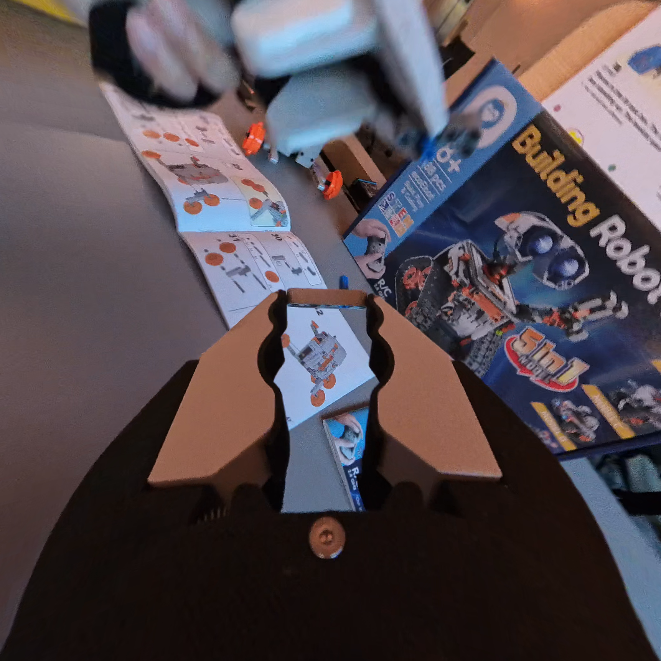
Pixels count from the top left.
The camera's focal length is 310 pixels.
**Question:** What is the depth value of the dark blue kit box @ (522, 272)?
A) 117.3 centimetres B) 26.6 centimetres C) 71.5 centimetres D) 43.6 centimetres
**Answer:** B

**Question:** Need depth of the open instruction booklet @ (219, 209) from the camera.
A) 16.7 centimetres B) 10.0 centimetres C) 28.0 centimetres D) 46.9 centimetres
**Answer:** C

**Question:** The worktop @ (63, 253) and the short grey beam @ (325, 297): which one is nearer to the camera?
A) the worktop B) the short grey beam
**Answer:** B

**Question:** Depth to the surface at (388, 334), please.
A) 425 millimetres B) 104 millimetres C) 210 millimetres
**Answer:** B

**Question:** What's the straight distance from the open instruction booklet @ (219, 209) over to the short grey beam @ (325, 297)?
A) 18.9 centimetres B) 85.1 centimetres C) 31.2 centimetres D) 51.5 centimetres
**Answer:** A

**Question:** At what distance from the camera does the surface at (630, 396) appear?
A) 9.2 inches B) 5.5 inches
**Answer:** A

